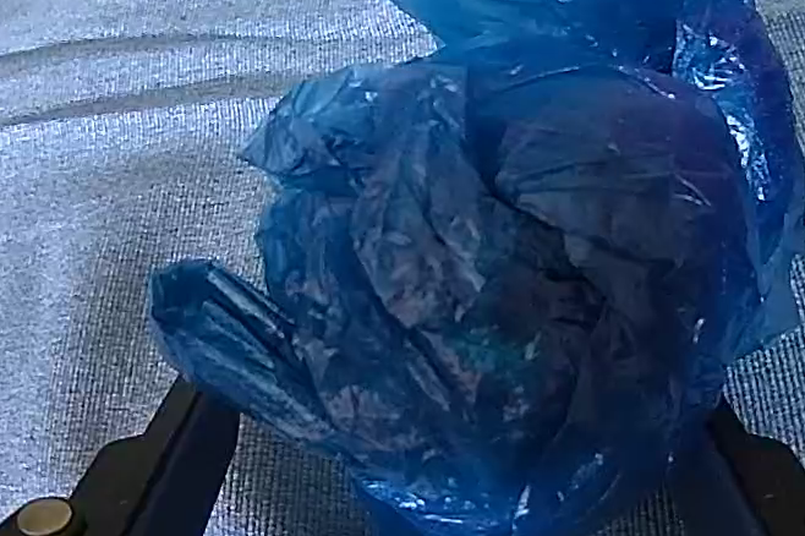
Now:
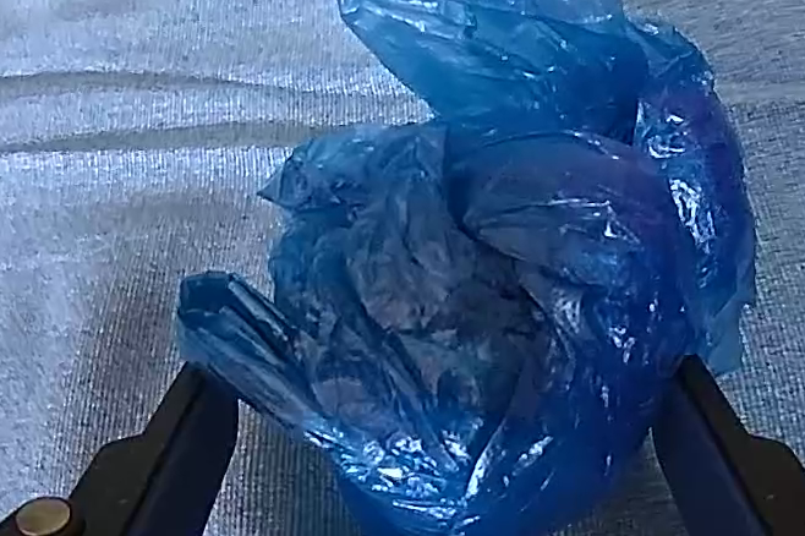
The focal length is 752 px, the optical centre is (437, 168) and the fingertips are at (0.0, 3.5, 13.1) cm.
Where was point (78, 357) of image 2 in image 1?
[68, 324]
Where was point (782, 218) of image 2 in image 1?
out of view
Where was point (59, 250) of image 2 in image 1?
[56, 217]
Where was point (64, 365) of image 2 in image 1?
[54, 332]
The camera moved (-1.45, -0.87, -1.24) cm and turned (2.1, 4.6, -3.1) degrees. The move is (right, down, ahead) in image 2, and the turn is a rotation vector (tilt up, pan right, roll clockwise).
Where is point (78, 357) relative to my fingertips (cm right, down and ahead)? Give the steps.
Same point in image 1: (68, 324)
Lens distortion: significant, but it mostly cancels in the depth
With the camera's turn undone = (68, 324) rotated by (-2.1, -4.6, 3.1) degrees = (-23, 338)
Parallax in x = -23 − 78 = -101 px
Pixels from centre = -23 − 437 = -460 px
Depth = (focal length × move right − pixels from centre × move ahead) ÷ parallax = (752 × (-1.45) − (-460) × (-1.24)) ÷ (-101) = (-1090.4 − 570.4) ÷ (-101) = -1660.8 ÷ (-101) = 16.4 cm
Right of the camera ≈ -8.7 cm
Down from the camera ≈ 4.6 cm
Offset = (right, down, depth) − fingertips = (-8.7, 4.6, 16.4) − (0.0, 3.5, 13.1) = (-8.7, 1.1, 3.3) cm
Would the fingertips close on that exact spot? no
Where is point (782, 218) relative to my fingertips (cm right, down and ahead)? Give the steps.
Same point in image 1: out of view, so can't triangulate
Estimated depth ≈ 15.4 cm
Right of the camera ≈ 7.7 cm
Down from the camera ≈ 1.1 cm
Offset = (right, down, depth) − fingertips = (7.7, 1.1, 15.4) − (0.0, 3.5, 13.1) = (7.7, -2.4, 2.3) cm
Would the fingertips close on that exact spot? no
